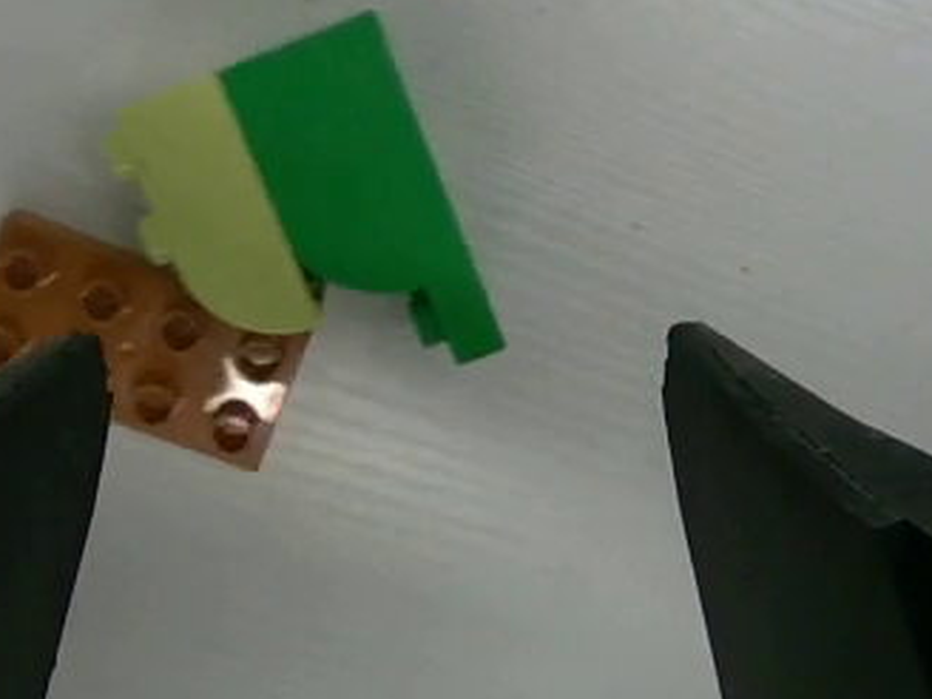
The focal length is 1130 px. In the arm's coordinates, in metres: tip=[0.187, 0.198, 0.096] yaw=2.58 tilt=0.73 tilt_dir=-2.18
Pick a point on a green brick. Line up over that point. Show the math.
Green brick: pixel (365, 186)
Going straight down, the gripper lands at: (382, 279)
Offset right in the image: about -0.003 m
Offset up in the image: about 0.017 m
Image right, in the arm's axes = (cos(yaw), sin(yaw)) = (cos(2.58), sin(2.58)) = (-0.846, 0.533)
Image up, in the arm's axes = (-sin(yaw), cos(yaw)) = (-0.533, -0.846)
Move = offset right * image right + offset up * image up = -0.003 * (-0.846, 0.533) + 0.017 * (-0.533, -0.846) = (-0.007, -0.016) m
Goal = tip + move = (0.187, 0.198) + (-0.007, -0.016) = (0.180, 0.182) m
Distance to move = sqrt((-0.007)^2 + (-0.016)^2) = 0.017 m
Lined up before the move (within 0.02 m)? 0.017 < 0.02, so yes
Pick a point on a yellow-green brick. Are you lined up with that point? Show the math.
Yellow-green brick: pixel (206, 214)
Going straight down, the gripper lands at: (382, 279)
Offset right in the image: about -0.030 m
Offset up in the image: about 0.013 m
Image right, in the arm's axes = (cos(yaw), sin(yaw)) = (cos(2.58), sin(2.58)) = (-0.846, 0.533)
Image up, in the arm's axes = (-sin(yaw), cos(yaw)) = (-0.533, -0.846)
Move = offset right * image right + offset up * image up = -0.030 * (-0.846, 0.533) + 0.013 * (-0.533, -0.846) = (0.018, -0.027) m
Goal = tip + move = (0.187, 0.198) + (0.018, -0.027) = (0.205, 0.171) m
Distance to move = sqrt(0.018^2 + (-0.027)^2) = 0.032 m
Lined up (within 0.02 m)? 0.032 >= 0.02, so no
